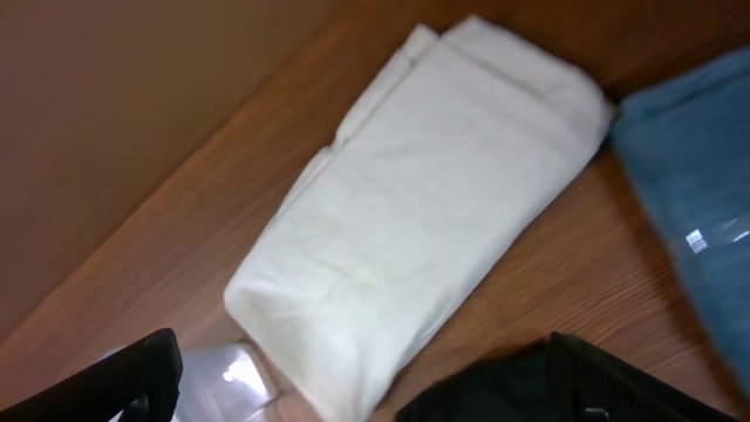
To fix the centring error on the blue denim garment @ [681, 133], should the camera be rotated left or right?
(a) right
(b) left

(a)

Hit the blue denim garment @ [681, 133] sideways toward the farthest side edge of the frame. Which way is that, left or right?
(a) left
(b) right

(a)

